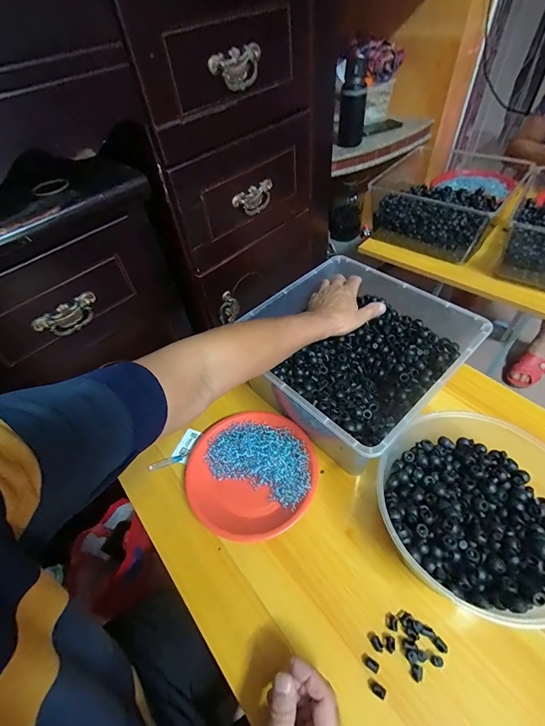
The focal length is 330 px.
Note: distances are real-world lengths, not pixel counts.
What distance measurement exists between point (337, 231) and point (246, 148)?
1386mm

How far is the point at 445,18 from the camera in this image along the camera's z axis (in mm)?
1141

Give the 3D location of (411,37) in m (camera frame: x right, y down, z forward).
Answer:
(0.511, -1.203, 1.226)

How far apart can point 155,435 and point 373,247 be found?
0.829 m

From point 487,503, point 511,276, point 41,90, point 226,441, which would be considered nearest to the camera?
point 41,90

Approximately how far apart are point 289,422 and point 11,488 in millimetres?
405

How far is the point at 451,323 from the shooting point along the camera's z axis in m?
0.540

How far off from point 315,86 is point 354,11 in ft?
2.944

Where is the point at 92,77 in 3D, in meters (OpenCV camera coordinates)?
(-0.186, -0.295, 0.344)

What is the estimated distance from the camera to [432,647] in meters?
0.371

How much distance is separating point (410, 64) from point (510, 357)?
3.900 feet

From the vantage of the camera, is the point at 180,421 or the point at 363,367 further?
the point at 363,367

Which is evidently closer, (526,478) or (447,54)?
(526,478)

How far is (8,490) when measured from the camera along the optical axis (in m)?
0.191

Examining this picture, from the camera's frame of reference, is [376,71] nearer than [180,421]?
No

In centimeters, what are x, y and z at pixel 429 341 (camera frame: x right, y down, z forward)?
(26.4, -3.6, 55.9)

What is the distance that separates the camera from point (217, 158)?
489mm

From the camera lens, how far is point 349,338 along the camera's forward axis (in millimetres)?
596

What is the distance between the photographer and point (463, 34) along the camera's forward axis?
1146mm

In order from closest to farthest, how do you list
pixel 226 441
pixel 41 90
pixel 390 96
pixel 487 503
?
pixel 41 90 → pixel 487 503 → pixel 226 441 → pixel 390 96

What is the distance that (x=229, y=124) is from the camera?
18.86 inches

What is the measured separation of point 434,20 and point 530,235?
93.3 centimetres

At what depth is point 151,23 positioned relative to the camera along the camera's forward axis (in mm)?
357
